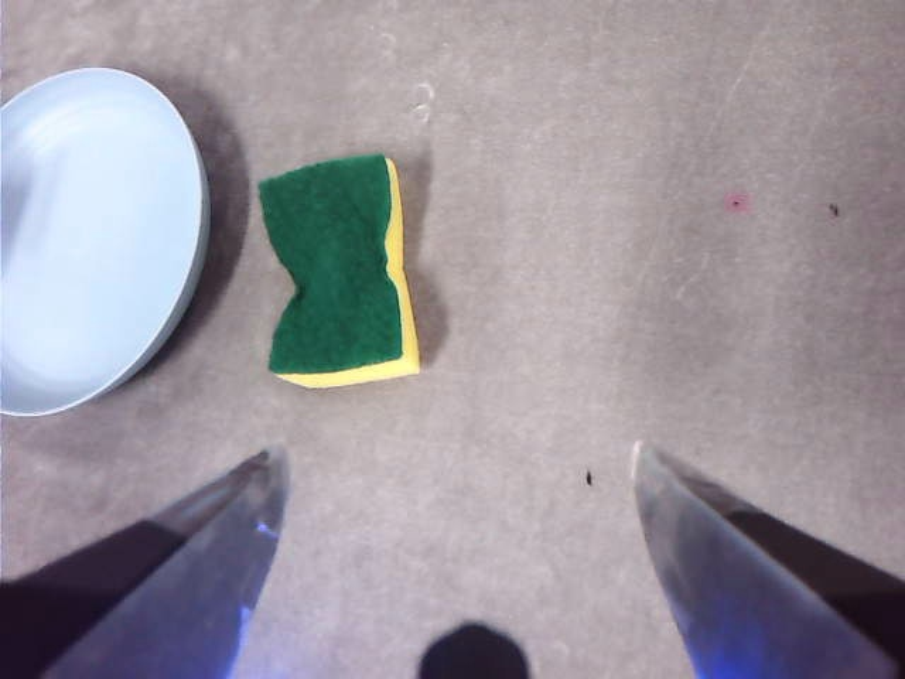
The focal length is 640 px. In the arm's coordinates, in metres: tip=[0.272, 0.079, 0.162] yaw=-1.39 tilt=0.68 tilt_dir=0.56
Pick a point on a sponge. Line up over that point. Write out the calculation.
Sponge: at (344, 331)
Going straight down, the gripper lands at: (562, 483)
Gap right in the image ~ -0.088 m
Gap up in the image ~ 0.064 m
Image right, in the arm's axes = (cos(yaw), sin(yaw)) = (cos(-1.39), sin(-1.39)) = (0.180, -0.984)
Image up, in the arm's axes = (-sin(yaw), cos(yaw)) = (0.984, 0.180)
Move = gap right * image right + gap up * image up = -0.088 * (0.180, -0.984) + 0.064 * (0.984, 0.180) = (0.047, 0.098) m
Goal = tip + move = (0.272, 0.079) + (0.047, 0.098) = (0.319, 0.177) m
Length of the move = sqrt(0.047**2 + 0.098**2) = 0.109 m
Lined up before moving (within 0.02 m)? 0.109 >= 0.02, so no
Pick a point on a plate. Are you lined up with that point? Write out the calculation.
Plate: at (105, 183)
Going straight down, the gripper lands at: (562, 483)
Gap right in the image ~ -0.261 m
Gap up in the image ~ 0.173 m
Image right, in the arm's axes = (cos(yaw), sin(yaw)) = (cos(-1.39), sin(-1.39)) = (0.180, -0.984)
Image up, in the arm's axes = (-sin(yaw), cos(yaw)) = (0.984, 0.180)
Move = gap right * image right + gap up * image up = -0.261 * (0.180, -0.984) + 0.173 * (0.984, 0.180) = (0.123, 0.288) m
Goal = tip + move = (0.272, 0.079) + (0.123, 0.288) = (0.395, 0.367) m
Length of the move = sqrt(0.123**2 + 0.288**2) = 0.313 m
Lined up (within 0.02 m)? 0.313 >= 0.02, so no
